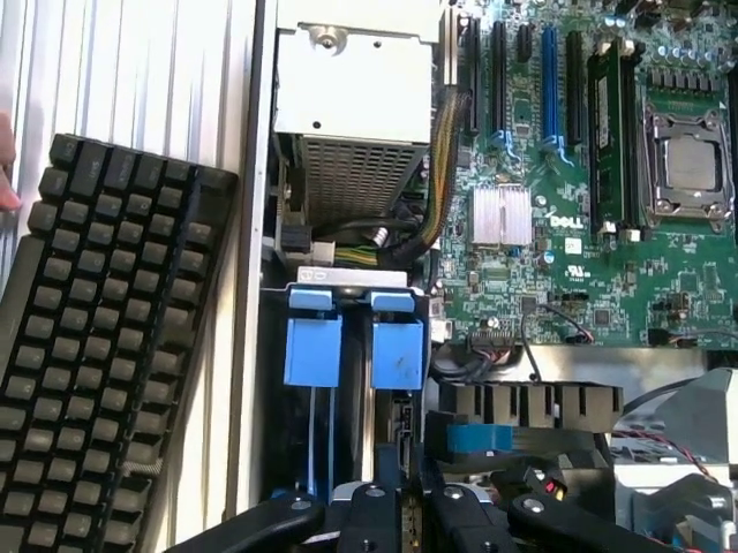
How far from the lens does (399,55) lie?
18.7 centimetres

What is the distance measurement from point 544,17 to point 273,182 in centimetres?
29.6

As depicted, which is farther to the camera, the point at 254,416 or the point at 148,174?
the point at 148,174

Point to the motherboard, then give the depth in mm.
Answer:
(578,230), 348 mm

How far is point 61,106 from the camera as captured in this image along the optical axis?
0.338 meters

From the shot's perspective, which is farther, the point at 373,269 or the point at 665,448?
the point at 665,448

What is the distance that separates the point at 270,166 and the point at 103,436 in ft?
0.703

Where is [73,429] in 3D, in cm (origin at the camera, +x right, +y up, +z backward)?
(-18.7, -9.3, -28.4)

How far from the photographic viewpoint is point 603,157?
342 millimetres

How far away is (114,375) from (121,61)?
0.784 ft

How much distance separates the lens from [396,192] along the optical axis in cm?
25.3

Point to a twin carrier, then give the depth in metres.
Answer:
(314, 346), 0.181 metres

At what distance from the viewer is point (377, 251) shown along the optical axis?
0.856 ft

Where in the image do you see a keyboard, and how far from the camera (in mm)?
[104,346], 290 mm

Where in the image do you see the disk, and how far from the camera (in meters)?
(399, 346), 0.184 meters

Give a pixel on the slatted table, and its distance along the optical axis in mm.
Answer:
(138,69), 348 mm

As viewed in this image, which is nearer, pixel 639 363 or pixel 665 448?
pixel 665 448

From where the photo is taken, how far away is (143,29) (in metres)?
0.351

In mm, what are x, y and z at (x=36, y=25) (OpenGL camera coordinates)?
(-252, 194, -341)

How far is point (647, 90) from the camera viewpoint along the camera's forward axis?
366 mm

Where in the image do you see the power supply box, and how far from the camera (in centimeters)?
(356, 92), 18.3 centimeters

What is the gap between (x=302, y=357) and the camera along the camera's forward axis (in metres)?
0.180

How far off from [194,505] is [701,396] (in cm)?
34.2
